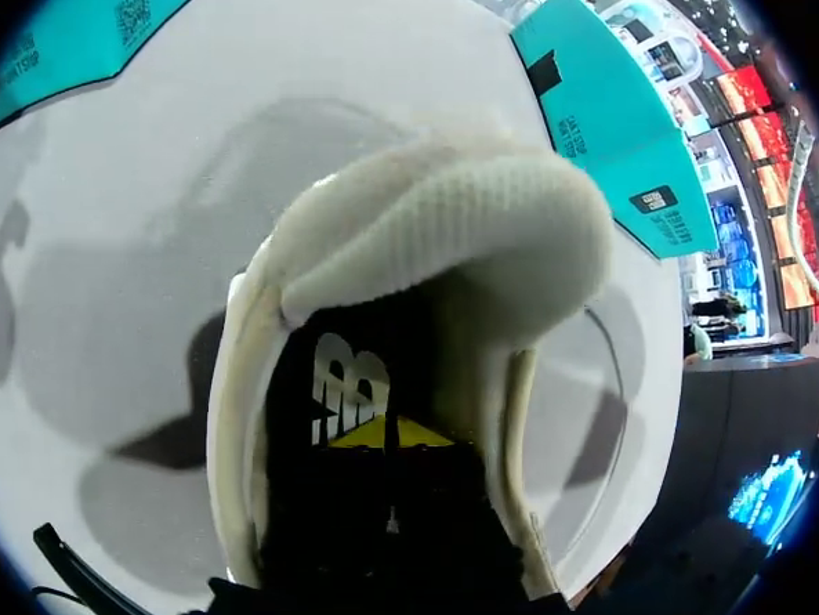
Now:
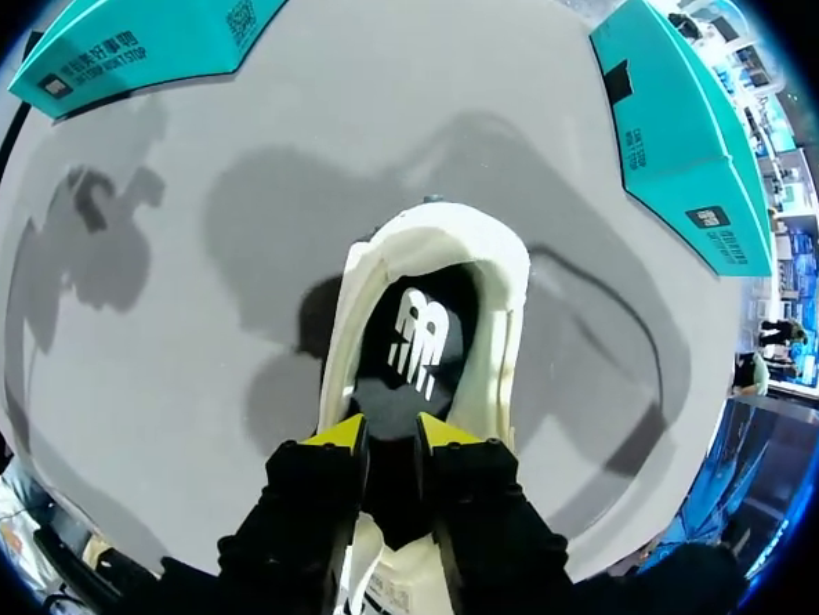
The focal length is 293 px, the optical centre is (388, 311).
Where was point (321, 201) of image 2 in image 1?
[192, 220]
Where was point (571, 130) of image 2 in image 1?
[498, 122]
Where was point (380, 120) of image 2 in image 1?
[272, 115]
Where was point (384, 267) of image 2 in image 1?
[244, 297]
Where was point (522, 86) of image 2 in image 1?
[442, 77]
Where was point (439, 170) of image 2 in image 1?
[346, 169]
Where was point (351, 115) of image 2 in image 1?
[237, 111]
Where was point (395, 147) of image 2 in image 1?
[289, 144]
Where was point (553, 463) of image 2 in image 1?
hidden
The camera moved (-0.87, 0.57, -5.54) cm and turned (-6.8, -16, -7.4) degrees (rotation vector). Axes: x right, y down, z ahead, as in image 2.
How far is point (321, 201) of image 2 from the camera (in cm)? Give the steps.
Match in image 1: (192, 220)
Lens distortion: too large to triangulate
Depth ≈ 18.7 cm
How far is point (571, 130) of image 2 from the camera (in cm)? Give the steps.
Match in image 1: (498, 122)
Lens distortion: too large to triangulate
Depth ≈ 20.7 cm
